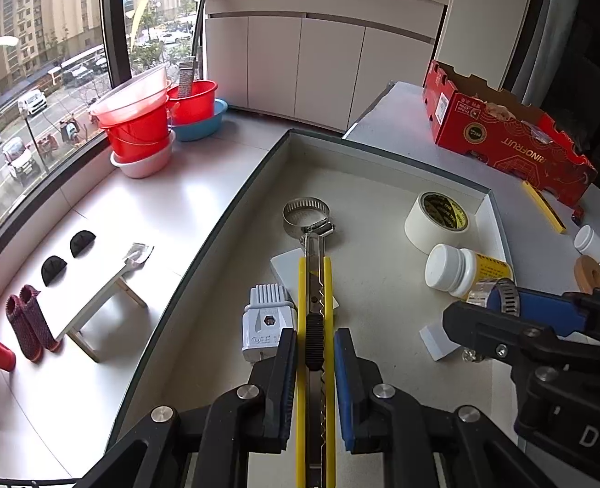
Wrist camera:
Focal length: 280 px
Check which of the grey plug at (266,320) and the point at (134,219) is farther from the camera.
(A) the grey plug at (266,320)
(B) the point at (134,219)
B
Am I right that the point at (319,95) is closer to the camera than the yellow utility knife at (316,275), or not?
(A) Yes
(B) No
B
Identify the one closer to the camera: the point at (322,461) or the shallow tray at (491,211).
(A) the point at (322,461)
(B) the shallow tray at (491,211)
A
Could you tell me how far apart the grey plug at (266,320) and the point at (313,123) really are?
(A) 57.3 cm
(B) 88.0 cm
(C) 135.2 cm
C
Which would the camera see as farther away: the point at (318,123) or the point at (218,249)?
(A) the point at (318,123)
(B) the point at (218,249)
A
